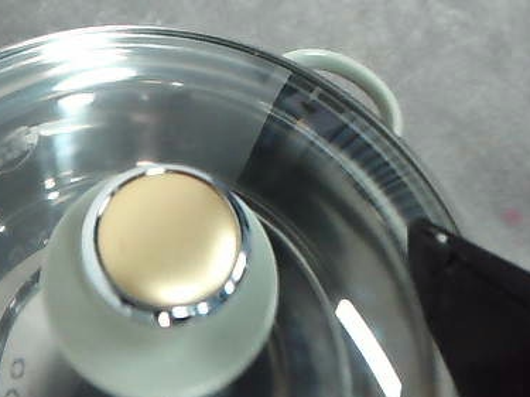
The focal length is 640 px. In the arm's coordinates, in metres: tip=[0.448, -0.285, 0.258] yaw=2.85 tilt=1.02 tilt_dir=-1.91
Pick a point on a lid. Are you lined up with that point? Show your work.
Lid: at (140, 240)
Going straight down, the gripper lands at: (182, 315)
Error right in the image ≈ -0.012 m
Error up in the image ≈ 0.019 m
Image right, in the arm's axes = (cos(yaw), sin(yaw)) = (cos(2.85), sin(2.85)) = (-0.958, 0.287)
Image up, in the arm's axes = (-sin(yaw), cos(yaw)) = (-0.287, -0.958)
Move = error right * image right + error up * image up = -0.012 * (-0.958, 0.287) + 0.019 * (-0.287, -0.958) = (0.006, -0.022) m
New position = tip + move = (0.448, -0.285) + (0.006, -0.022) = (0.454, -0.307) m
Distance to move = sqrt(0.006^2 + (-0.022)^2) = 0.023 m
Lined up (within 0.02 m)? 0.023 >= 0.02, so no
